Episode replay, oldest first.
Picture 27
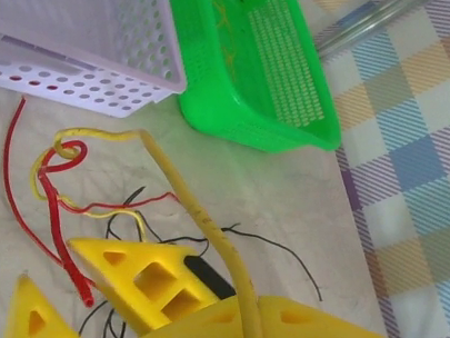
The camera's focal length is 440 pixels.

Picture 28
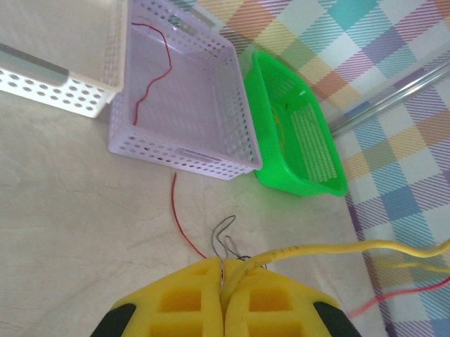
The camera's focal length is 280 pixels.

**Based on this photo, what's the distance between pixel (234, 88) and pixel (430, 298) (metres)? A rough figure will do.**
0.73 metres

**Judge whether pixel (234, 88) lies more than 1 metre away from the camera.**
Nope

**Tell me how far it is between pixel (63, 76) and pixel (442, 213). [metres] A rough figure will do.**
0.92 metres

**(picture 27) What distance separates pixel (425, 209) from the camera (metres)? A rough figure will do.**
0.79 metres

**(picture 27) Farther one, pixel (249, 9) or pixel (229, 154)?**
Pixel (249, 9)

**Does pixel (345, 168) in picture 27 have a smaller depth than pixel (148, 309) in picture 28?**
Nope

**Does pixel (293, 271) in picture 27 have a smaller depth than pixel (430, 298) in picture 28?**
Yep

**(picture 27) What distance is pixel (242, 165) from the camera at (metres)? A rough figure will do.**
0.57 metres

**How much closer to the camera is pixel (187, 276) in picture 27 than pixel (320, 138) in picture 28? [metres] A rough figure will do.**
0.61 metres

